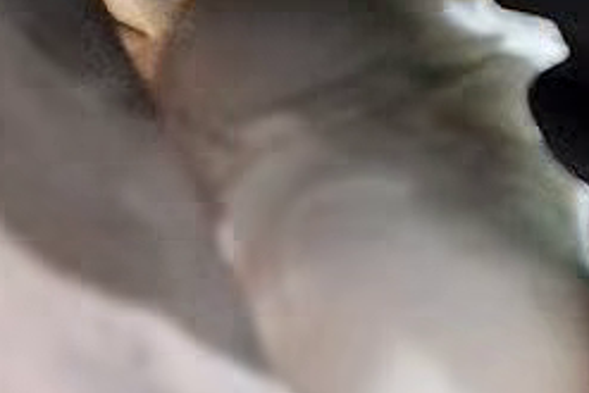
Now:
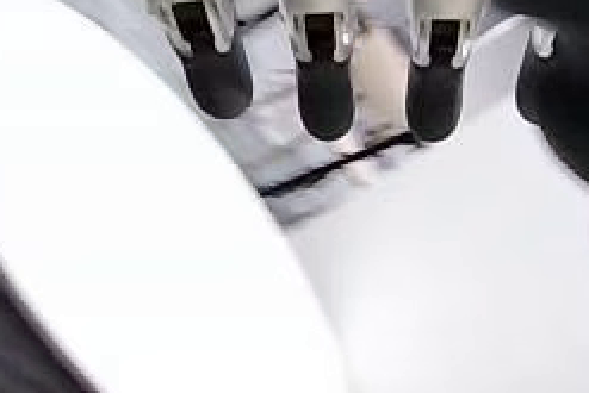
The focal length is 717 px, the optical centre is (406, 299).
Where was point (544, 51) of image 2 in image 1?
on the gripper
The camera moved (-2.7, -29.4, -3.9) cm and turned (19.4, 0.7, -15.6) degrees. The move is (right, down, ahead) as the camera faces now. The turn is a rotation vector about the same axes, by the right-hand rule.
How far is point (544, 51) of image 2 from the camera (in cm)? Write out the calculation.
Same point in image 1: it moves with the camera, so can't triangulate
Depth: about 7.3 cm
